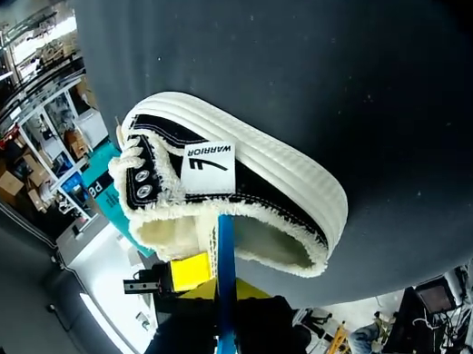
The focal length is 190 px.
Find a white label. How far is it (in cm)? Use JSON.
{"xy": [208, 167], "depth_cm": 11.2}
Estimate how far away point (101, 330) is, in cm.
204.1
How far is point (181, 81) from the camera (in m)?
0.146
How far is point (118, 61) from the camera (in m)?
0.186
